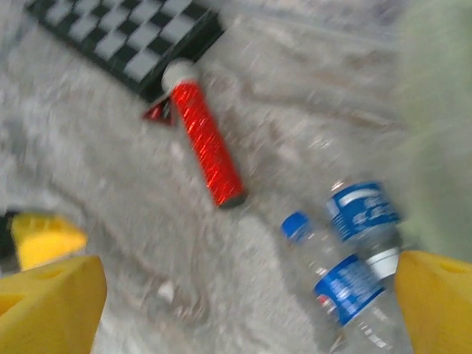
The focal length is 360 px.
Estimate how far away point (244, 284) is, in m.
0.393
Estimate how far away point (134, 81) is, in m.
0.513
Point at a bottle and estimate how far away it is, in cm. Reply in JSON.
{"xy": [351, 294], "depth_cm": 31.5}
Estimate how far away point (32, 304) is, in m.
0.065
